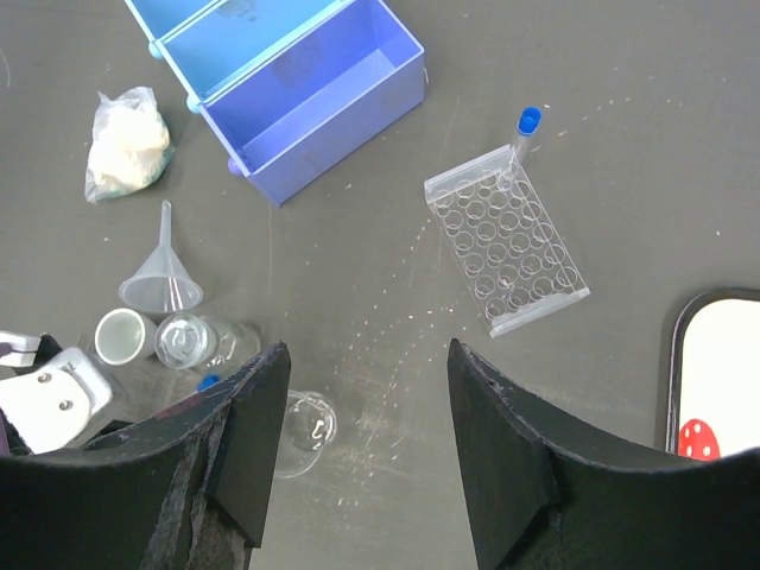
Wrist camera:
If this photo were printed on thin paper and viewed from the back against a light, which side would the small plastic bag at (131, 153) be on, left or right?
right

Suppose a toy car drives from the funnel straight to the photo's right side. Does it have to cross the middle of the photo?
yes

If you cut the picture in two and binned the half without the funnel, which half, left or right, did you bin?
right

